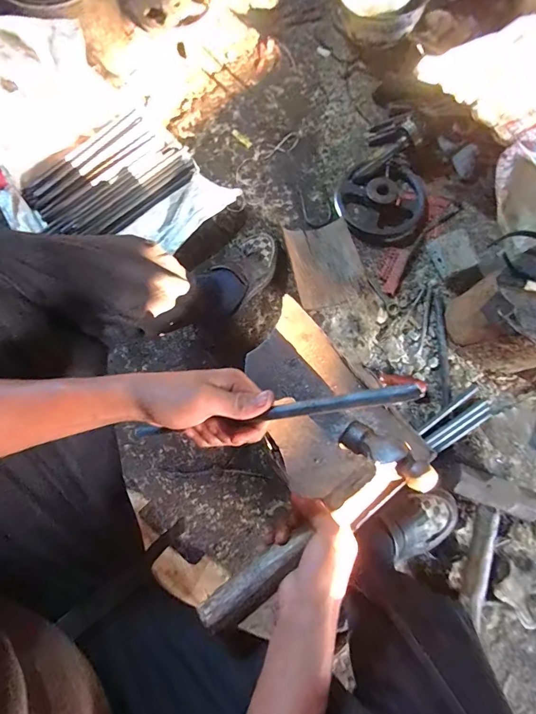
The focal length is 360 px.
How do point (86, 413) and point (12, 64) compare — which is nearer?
point (86, 413)

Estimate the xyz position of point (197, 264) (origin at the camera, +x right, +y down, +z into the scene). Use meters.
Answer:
(-0.158, -0.207, 0.814)

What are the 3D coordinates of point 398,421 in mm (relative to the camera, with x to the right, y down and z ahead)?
(176, 87, 489)

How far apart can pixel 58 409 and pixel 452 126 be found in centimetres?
97.3

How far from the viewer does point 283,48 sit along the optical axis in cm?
91.5

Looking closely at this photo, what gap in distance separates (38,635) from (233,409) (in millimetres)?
255

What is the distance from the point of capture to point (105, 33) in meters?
0.82

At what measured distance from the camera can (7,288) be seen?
35.9cm

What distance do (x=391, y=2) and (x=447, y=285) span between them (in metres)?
0.65

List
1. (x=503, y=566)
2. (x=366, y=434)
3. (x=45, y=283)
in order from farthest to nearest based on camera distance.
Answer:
(x=503, y=566) > (x=366, y=434) > (x=45, y=283)

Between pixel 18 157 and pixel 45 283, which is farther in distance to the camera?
pixel 18 157

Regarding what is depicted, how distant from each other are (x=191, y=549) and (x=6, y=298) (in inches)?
20.67

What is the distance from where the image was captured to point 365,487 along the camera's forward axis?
0.40 meters

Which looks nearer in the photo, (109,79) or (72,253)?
(72,253)

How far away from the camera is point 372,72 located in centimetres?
88.9

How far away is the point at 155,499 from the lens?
0.68 meters

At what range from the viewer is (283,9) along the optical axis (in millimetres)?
936

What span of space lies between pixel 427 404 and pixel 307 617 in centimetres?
52.6

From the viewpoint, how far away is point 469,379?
74.1 cm

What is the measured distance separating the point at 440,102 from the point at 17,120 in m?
0.93

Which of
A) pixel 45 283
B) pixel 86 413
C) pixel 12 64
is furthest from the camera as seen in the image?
pixel 12 64

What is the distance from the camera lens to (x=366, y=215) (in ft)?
2.62

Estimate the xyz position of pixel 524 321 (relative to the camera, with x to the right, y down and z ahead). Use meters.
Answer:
(0.413, -0.058, 0.583)
